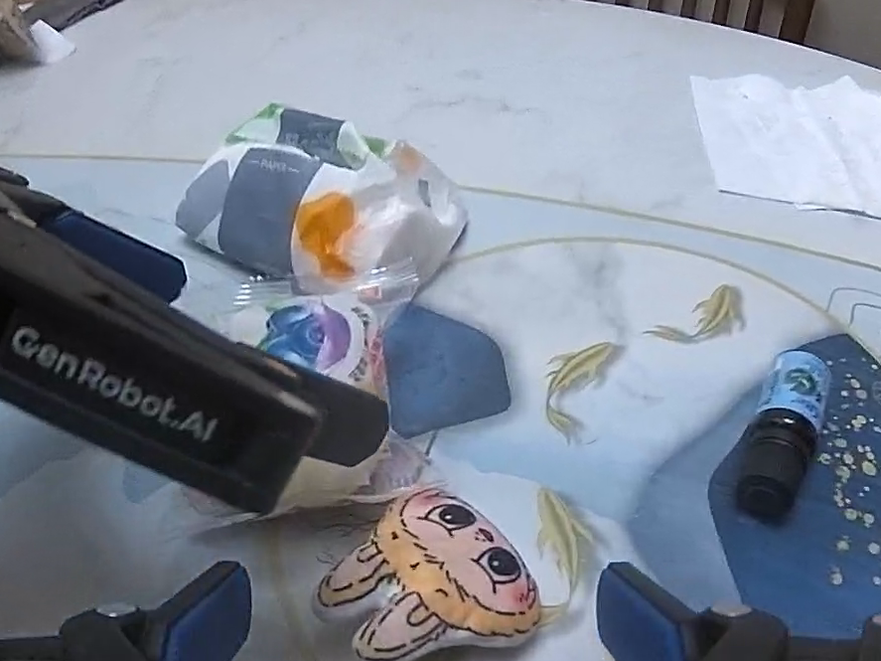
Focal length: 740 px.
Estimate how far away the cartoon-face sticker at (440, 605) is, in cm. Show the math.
True size ≈ 3.9 cm
Endpoints: (371, 536), (479, 644)
Size in the image = √((479 − 371)² + (644 − 536)²) = 153 px
Depth = focal length × true size / size in the image = 740 × 3.9 / 153 = 18.9 cm
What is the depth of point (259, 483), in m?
0.122
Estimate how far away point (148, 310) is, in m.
0.120
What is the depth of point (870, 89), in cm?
42.9
